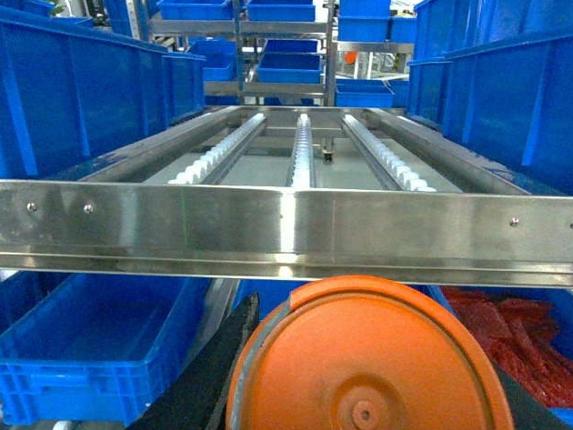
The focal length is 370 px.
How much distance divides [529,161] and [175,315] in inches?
27.66

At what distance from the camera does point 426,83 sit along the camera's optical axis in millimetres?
986

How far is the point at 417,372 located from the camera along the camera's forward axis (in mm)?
67

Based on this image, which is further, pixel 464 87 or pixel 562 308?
pixel 562 308

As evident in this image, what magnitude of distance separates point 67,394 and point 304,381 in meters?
0.798

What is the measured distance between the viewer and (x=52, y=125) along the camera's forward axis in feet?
1.379

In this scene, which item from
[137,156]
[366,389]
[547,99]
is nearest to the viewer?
[366,389]

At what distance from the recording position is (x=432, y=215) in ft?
1.112

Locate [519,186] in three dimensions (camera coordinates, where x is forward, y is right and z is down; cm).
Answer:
(37.0, 23.9, -2.9)

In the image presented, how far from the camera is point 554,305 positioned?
894 millimetres

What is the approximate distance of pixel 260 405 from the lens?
0.062 metres

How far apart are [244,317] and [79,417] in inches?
32.07

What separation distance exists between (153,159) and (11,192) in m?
0.212

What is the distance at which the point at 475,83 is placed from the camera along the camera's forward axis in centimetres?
60.4

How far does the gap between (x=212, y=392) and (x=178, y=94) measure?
972mm

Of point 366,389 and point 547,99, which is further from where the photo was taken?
point 547,99

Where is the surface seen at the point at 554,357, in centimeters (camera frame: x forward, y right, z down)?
(79.8, 60.0, 32.0)

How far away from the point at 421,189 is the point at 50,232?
0.406 meters

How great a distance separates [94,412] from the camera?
68.8 centimetres

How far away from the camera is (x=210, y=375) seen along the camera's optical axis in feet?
0.210

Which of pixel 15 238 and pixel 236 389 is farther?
pixel 15 238

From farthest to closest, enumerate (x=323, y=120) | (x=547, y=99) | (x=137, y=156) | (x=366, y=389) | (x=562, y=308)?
(x=323, y=120) > (x=562, y=308) > (x=137, y=156) > (x=547, y=99) > (x=366, y=389)

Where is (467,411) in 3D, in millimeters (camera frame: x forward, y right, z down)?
(59, 30, 33)
